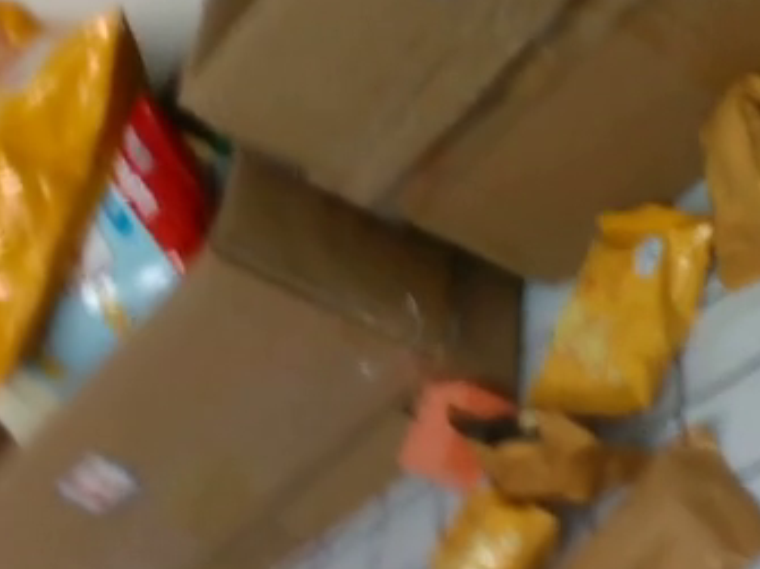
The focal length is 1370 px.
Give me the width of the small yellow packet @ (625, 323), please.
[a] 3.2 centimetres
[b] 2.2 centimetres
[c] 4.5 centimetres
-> c
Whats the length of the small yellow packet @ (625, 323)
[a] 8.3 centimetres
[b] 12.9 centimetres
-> a
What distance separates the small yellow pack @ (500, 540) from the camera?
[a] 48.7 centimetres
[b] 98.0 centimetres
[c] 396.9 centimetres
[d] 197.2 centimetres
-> a
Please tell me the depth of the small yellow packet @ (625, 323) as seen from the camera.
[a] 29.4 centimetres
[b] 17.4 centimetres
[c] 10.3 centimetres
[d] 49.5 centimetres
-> d
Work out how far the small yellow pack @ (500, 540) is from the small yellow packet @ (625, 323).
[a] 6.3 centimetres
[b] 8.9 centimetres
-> b
